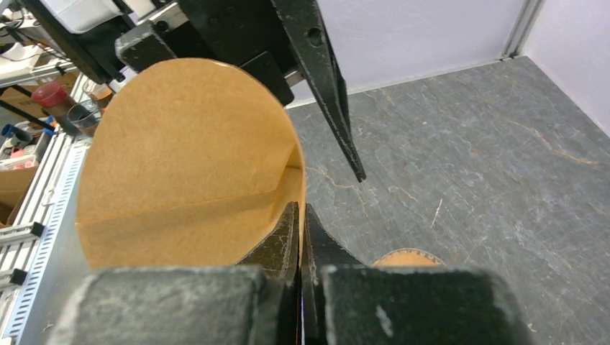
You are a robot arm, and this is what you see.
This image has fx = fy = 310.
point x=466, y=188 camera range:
24.1 in.
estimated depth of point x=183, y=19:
6.0 in.
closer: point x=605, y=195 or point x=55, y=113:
Point x=605, y=195.
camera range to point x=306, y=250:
3.6 in.
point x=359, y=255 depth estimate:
22.4 in.
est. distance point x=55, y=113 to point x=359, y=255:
33.1 in.
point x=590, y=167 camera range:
23.5 in.
